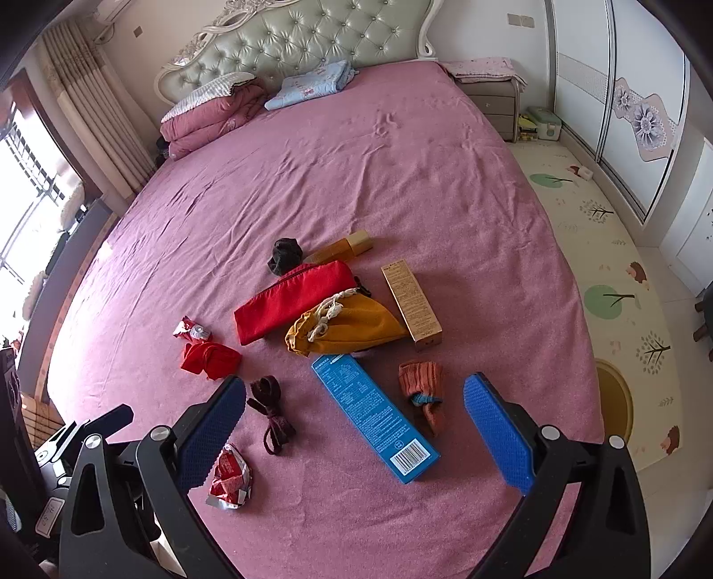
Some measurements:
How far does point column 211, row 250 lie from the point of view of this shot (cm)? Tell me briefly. From the lens, point column 211, row 250 is about 59.8cm away.
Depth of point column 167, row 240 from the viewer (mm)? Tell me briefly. Measured from the camera, point column 167, row 240 is 720mm away.
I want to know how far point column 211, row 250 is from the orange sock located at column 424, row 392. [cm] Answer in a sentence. As the crow flies, point column 211, row 250 to the orange sock located at column 424, row 392 is 57.8cm.
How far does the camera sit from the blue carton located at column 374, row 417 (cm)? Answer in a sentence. The blue carton located at column 374, row 417 lies at roughly 26.5cm from the camera.
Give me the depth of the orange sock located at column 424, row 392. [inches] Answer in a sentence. Seen from the camera, the orange sock located at column 424, row 392 lies at a depth of 10.7in.
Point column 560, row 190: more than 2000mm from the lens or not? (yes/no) no
